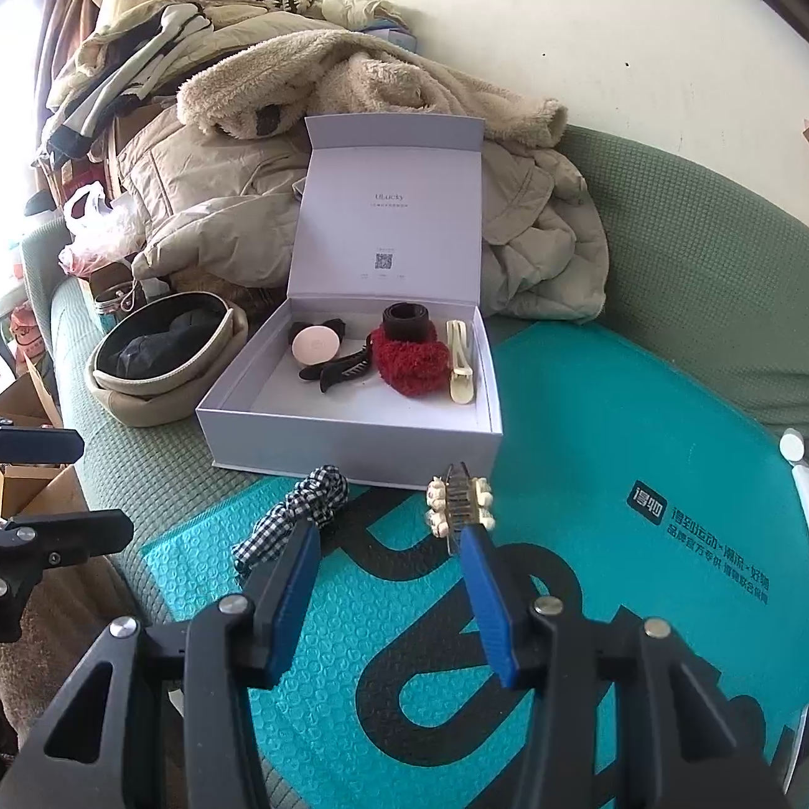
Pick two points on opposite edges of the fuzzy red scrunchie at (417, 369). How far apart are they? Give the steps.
Physical size ≈ 7.2 cm
Opposite edges: (374, 362), (449, 358)
Size in the image = √((449 - 374)² + (362 - 358)²) = 75 px
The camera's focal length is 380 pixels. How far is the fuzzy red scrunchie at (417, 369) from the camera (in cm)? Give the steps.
Distance from the camera = focal length × physical size / size in the image = 380 × 7.2 / 75 = 36.5 cm
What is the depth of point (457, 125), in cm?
35.6
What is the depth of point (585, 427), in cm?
34.8
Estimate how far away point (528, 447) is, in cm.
32.7
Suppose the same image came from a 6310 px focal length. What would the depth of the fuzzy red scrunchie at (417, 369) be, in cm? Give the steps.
Distance from the camera = focal length × physical size / size in the image = 6310 × 7.2 / 75 = 605.8 cm
